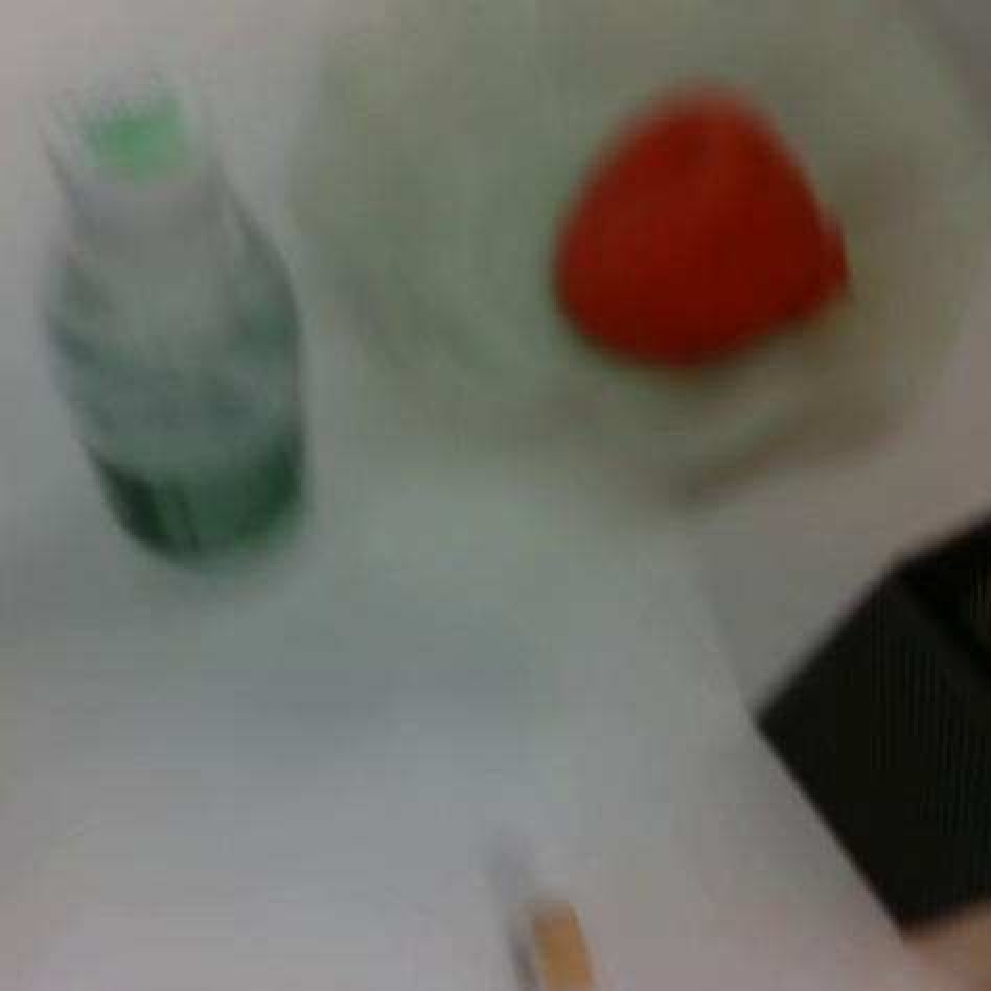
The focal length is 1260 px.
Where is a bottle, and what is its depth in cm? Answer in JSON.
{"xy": [170, 377], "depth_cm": 28.1}
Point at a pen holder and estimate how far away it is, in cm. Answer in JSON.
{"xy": [935, 732], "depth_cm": 27.6}
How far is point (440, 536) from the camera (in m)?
0.39
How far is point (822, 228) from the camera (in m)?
0.40
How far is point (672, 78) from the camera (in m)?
0.46
